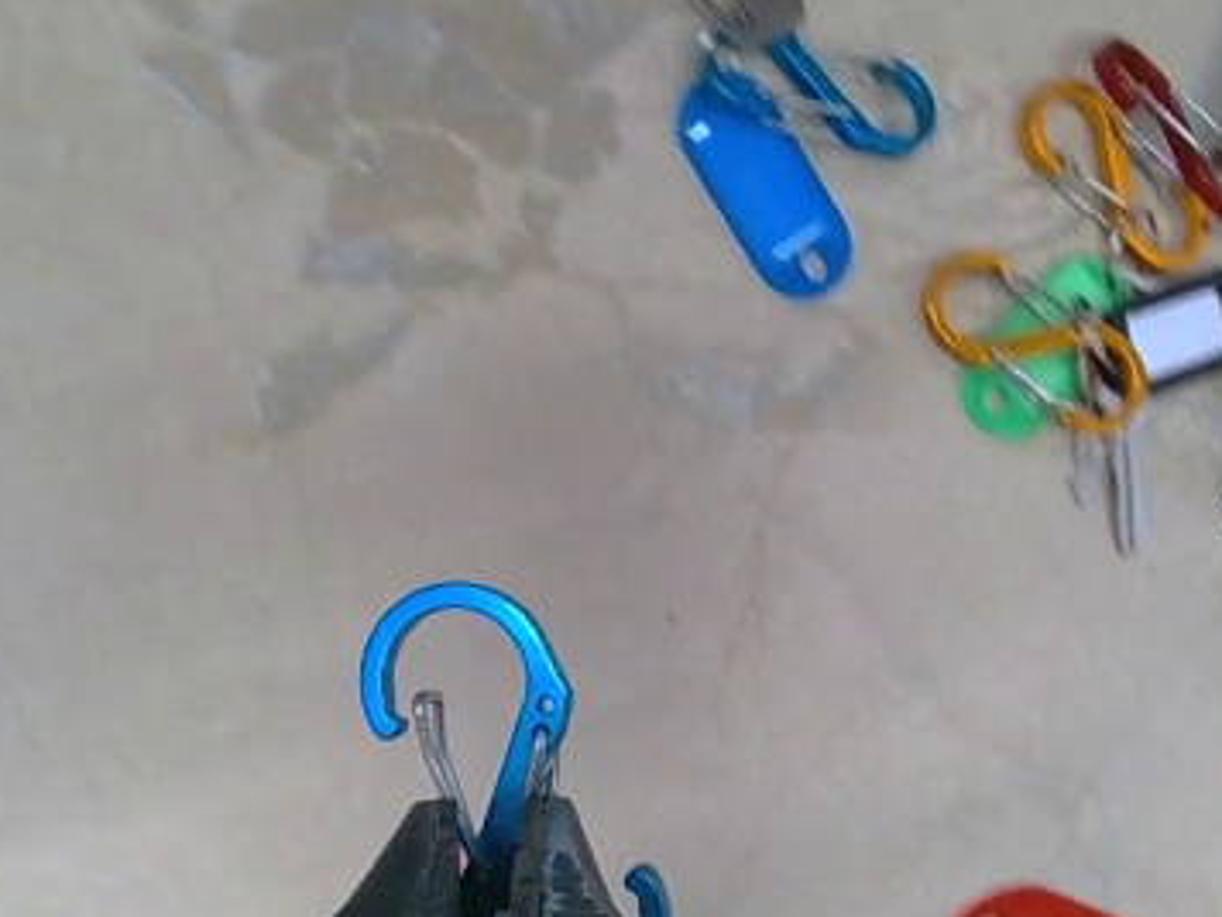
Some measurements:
Question: Relative to the photo, should the blue clip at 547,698 be pushed down or up so it arrives at the green tag at 1089,283?
Answer: up

Question: To get the green tag at 1089,283 over to the blue tag at 753,166, would it have to go right or left in the image?
Answer: left

Question: quick one: does the green tag at 1089,283 move right or left to get to the blue clip?
Answer: left

Question: If the robot picked up the blue tag at 753,166, which way would it have to carry it in the image to reach the blue clip, down or up?
Answer: down

